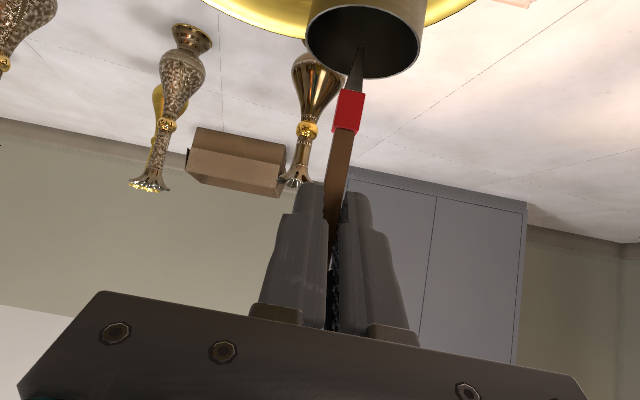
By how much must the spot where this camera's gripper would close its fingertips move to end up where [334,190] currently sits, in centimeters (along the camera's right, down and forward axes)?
(0.3, -1.1, -0.2)

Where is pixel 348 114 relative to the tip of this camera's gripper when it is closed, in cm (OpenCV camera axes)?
(0.9, -4.5, -0.1)

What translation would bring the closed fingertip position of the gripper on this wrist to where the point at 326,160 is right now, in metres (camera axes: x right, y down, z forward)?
(0.027, -0.192, 1.451)

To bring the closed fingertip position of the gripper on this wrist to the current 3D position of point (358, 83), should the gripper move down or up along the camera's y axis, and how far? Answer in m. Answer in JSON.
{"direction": "up", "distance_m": 0.060}

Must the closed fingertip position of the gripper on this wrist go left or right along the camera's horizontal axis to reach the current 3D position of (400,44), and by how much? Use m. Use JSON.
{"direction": "right", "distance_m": 0.037}

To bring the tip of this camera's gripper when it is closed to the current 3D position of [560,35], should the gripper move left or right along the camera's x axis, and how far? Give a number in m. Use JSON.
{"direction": "right", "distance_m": 0.425}

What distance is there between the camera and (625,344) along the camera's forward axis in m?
2.002

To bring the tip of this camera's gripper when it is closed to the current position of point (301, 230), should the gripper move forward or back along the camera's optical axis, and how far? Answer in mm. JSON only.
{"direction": "back", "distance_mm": 43}

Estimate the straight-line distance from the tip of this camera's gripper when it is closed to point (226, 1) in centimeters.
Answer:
16.5

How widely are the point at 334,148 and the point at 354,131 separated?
0.012 m

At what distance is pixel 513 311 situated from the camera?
1547 millimetres

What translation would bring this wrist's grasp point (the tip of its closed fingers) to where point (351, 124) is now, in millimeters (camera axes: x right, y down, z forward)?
(10, -40, -1)

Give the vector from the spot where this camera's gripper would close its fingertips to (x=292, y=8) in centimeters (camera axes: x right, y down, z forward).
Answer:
(-2.2, -13.3, 7.3)

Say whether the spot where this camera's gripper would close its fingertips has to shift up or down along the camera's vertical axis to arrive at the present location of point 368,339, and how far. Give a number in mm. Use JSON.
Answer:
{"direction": "down", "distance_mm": 20}

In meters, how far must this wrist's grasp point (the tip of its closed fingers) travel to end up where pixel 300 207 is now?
0.030

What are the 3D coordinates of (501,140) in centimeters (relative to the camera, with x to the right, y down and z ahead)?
(56.2, -18.4, 105.8)

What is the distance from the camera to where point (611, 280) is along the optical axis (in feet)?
6.899

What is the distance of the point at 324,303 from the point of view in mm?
88

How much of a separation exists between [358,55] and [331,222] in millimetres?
79
